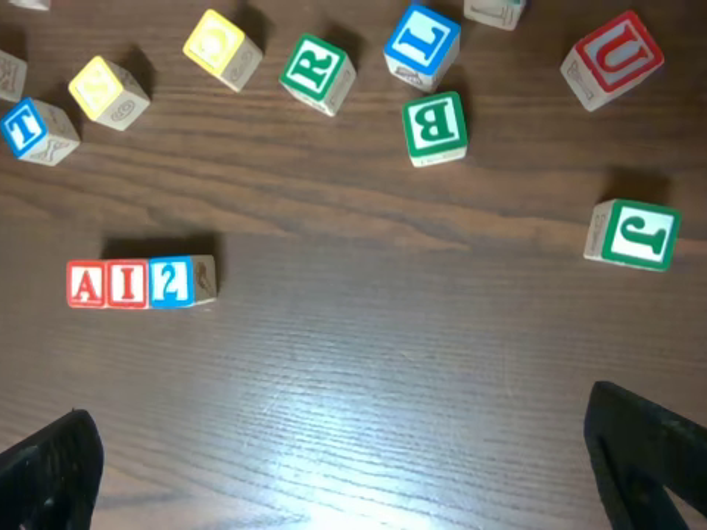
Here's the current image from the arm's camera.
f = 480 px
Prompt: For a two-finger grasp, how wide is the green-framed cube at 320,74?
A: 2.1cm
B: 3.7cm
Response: B

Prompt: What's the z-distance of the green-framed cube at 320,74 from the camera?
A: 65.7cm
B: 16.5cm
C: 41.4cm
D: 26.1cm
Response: D

